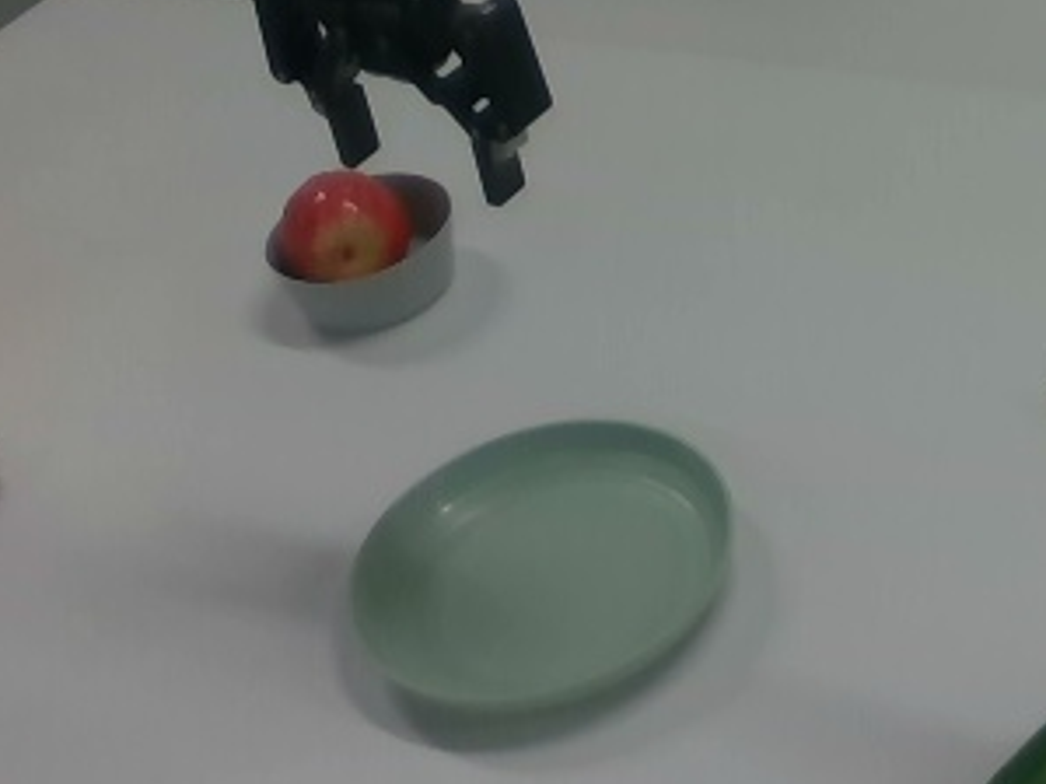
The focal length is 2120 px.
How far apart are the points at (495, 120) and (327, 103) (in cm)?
11.4
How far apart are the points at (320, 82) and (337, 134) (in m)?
0.030
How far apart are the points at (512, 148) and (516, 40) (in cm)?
5.9
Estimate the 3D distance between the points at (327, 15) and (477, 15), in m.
0.091
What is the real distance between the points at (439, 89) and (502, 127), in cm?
3.4
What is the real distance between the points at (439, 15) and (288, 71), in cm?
11.4
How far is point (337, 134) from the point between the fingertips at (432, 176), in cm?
5.0
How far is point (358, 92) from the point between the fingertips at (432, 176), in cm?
5.5
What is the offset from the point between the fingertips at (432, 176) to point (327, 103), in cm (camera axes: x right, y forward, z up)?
-5.0, 0.1, 3.5
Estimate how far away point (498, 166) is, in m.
0.960
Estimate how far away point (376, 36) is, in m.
0.936
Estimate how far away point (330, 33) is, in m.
0.954
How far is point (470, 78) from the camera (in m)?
0.948
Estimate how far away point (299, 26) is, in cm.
99.5
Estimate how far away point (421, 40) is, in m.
0.933
